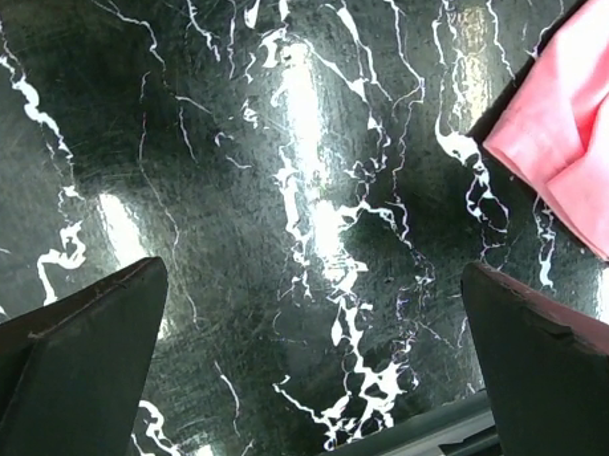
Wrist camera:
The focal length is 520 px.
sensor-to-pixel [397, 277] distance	11.9 inches
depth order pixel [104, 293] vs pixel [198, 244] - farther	Pixel [198, 244]
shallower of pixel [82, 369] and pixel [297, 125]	Pixel [82, 369]
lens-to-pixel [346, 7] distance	9.5 inches
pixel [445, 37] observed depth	10.3 inches
